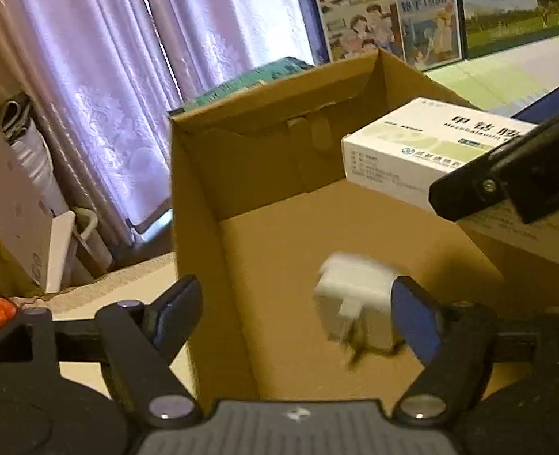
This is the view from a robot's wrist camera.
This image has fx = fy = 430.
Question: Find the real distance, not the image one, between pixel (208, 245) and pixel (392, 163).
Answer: About 7.3 inches

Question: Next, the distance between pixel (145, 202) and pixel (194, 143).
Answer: About 55.3 inches

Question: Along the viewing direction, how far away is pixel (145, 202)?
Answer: About 67.1 inches

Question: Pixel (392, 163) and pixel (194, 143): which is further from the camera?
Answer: Pixel (194, 143)

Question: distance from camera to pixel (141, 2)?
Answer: About 48.3 inches

